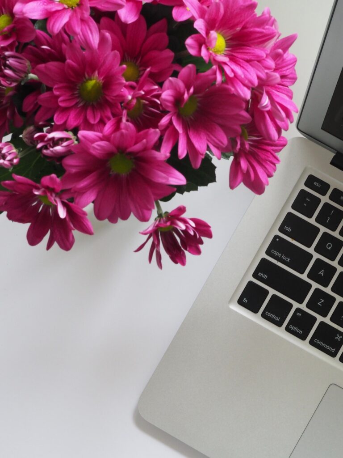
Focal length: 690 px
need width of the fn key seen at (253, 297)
Side to side, the width of the fn key seen at (253, 297) is about 1.7 centimeters.

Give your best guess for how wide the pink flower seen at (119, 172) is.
The pink flower seen at (119, 172) is roughly 5.7 centimeters across.

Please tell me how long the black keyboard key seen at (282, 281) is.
The maximum extent of the black keyboard key seen at (282, 281) is roughly 4.1 centimeters.

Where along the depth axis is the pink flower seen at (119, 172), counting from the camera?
The distance between the camera and the pink flower seen at (119, 172) comes out to 31.8 centimeters.

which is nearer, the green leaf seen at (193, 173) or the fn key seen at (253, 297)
Of the green leaf seen at (193, 173) and the fn key seen at (253, 297), the shallower in depth is the green leaf.

